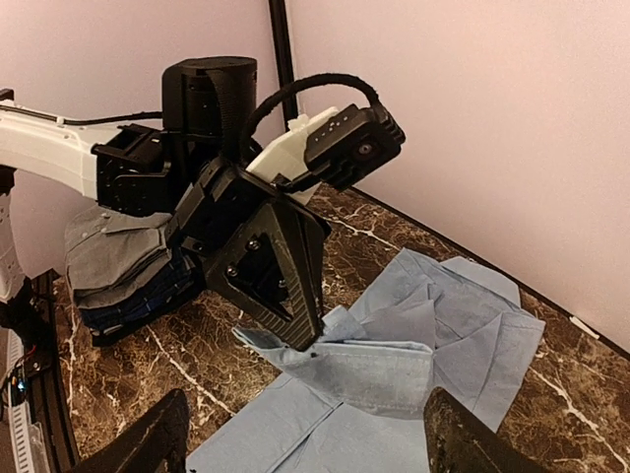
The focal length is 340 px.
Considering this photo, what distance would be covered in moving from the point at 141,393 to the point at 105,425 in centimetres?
7.4

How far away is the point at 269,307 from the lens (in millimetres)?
180

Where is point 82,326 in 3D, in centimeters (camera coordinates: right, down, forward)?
(-40.9, 16.3, 51.0)

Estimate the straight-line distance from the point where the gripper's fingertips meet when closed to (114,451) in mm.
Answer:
57

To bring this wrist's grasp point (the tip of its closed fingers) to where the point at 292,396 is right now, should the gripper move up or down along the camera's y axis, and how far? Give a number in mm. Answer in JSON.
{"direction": "down", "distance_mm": 147}

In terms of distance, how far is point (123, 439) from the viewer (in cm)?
6.2

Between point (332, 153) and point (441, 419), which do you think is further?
point (332, 153)

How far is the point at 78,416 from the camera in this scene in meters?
0.371

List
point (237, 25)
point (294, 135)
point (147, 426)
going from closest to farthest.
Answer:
point (147, 426), point (294, 135), point (237, 25)

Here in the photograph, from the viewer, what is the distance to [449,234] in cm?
62.8

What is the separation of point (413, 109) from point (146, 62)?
1.829ft

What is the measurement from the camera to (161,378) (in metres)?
0.429

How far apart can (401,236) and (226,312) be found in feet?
1.143

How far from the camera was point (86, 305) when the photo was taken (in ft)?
1.430

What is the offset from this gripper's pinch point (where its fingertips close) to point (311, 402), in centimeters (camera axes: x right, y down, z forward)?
(0.7, 15.1, 28.8)

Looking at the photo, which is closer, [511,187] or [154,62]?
[511,187]

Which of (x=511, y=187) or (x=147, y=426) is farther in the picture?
(x=511, y=187)

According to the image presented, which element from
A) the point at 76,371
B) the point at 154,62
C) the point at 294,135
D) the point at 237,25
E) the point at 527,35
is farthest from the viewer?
the point at 237,25

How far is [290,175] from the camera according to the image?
0.206m

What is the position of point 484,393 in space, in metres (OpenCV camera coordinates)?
(0.229, 0.200, 0.359)

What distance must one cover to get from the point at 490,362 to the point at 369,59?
1.862ft

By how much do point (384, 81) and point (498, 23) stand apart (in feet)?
0.853

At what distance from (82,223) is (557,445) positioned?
0.850 m

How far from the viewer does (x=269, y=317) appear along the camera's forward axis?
172mm

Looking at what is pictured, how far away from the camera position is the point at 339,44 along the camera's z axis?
63.1 centimetres

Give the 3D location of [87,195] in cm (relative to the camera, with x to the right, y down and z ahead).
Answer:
(-19.1, -3.6, 25.1)

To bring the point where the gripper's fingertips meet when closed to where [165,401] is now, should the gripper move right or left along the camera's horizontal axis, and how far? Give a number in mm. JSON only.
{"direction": "left", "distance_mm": 40}
